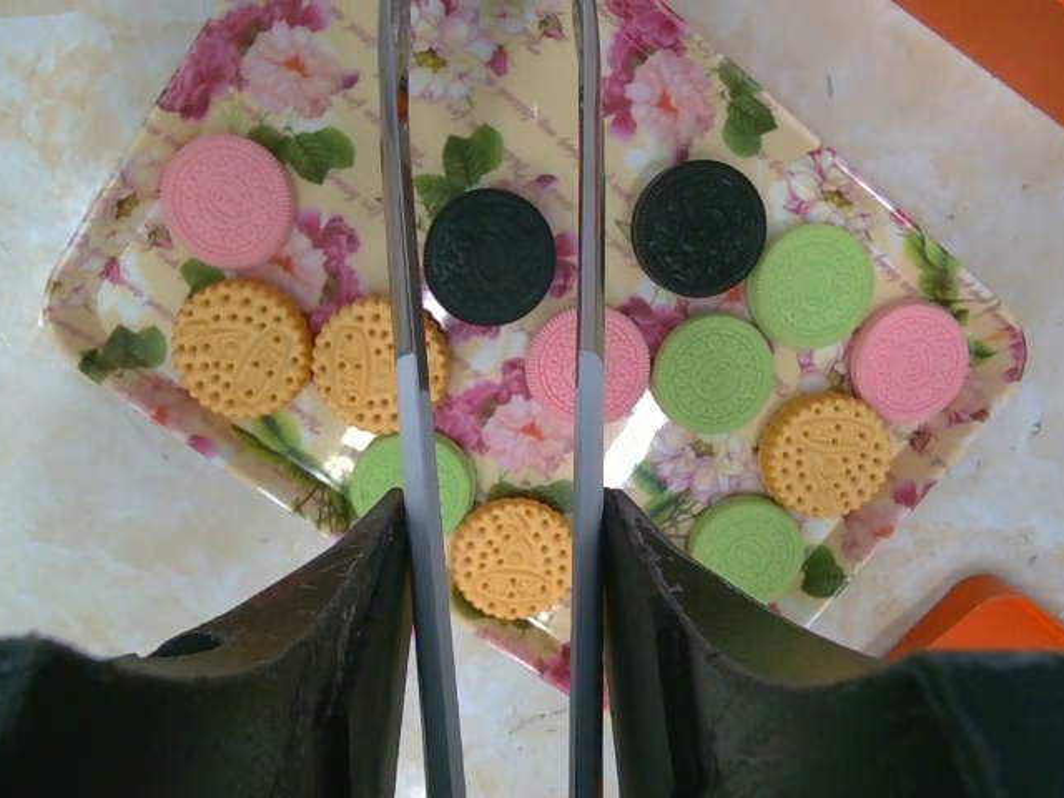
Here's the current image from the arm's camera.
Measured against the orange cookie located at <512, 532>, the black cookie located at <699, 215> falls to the right in the image.
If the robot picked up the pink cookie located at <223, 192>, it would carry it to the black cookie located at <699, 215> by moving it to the right in the frame.
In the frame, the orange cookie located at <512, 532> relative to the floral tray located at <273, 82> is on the right.
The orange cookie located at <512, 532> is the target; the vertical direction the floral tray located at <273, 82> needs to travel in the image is down.
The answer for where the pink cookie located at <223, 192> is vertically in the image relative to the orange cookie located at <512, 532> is up.
